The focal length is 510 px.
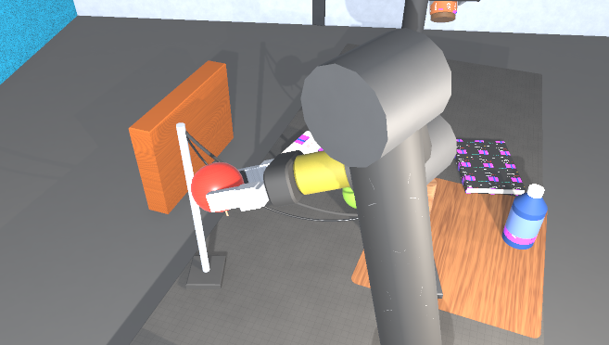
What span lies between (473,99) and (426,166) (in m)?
1.093

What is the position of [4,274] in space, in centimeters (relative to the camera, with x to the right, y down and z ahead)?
(-117.8, 39.9, 202.2)

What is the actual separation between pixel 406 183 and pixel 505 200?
2.802ft

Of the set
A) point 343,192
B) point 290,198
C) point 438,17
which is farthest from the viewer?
point 438,17

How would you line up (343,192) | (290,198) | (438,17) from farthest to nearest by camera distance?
(438,17)
(343,192)
(290,198)

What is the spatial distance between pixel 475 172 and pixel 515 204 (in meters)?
0.234

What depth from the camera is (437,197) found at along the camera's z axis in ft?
3.940

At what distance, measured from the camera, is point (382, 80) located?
377 mm

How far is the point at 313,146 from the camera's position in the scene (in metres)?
1.242

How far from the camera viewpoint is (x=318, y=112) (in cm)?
41.9

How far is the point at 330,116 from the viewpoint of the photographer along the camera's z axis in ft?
1.350

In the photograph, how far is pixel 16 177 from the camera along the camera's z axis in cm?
250.8

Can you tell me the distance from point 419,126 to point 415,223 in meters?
0.090

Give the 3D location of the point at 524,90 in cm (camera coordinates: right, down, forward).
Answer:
(71.0, -26.5, 162.6)

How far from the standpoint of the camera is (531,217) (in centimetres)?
100.8

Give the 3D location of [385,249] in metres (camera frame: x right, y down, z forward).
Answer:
(0.075, 0.071, 0.465)

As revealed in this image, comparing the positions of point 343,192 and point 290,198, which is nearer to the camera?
point 290,198

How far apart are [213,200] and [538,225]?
70.9 cm

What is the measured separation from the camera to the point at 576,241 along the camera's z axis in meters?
2.163

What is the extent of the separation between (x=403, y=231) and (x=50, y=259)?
200.0 cm

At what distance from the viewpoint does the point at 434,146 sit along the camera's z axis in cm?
58.9
